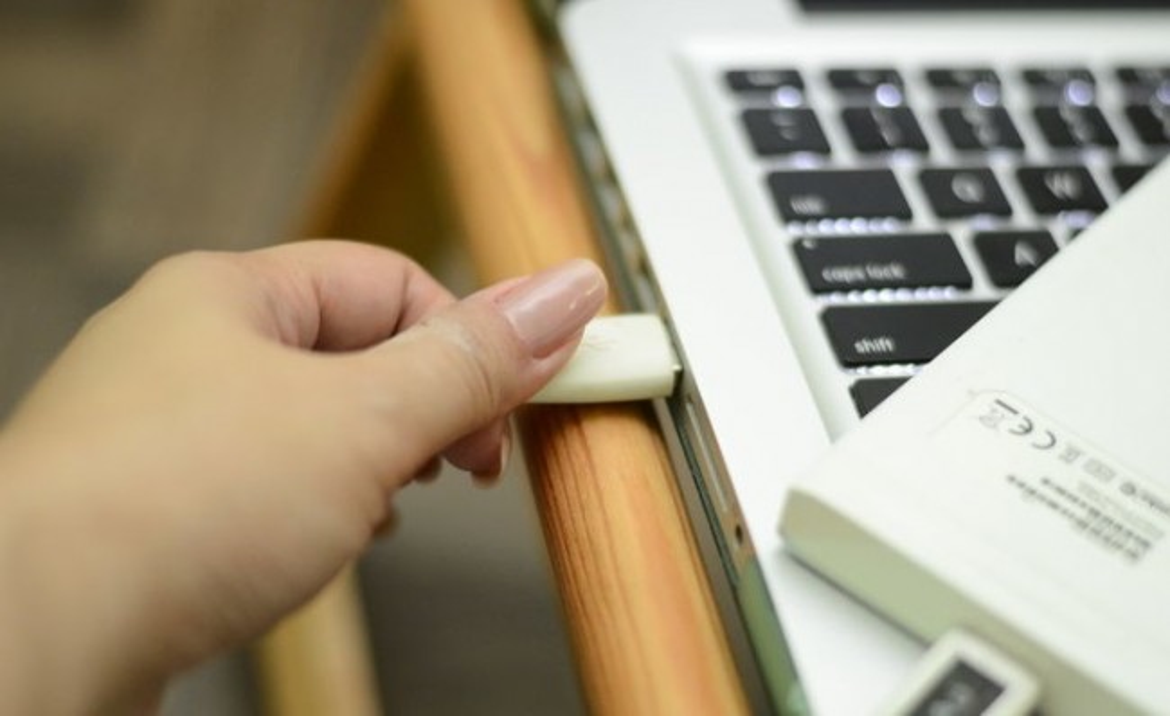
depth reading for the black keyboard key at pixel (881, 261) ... 33.9 cm
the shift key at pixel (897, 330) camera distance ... 32.8 cm
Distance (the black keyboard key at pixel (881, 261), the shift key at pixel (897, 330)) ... 1.6 cm
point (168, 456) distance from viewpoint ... 28.8 cm
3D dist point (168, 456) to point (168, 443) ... 0.2 cm
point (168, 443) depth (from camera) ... 28.9 cm
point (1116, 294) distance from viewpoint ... 31.7 cm
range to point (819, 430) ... 31.3 cm
